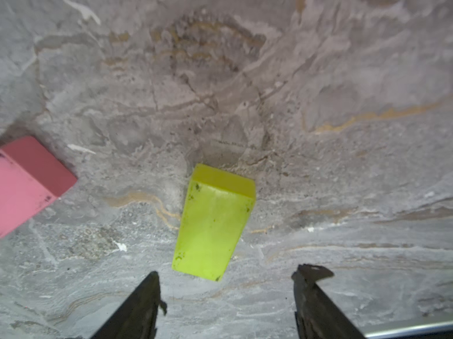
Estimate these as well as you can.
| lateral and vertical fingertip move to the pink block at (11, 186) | left 10cm, then up 4cm |
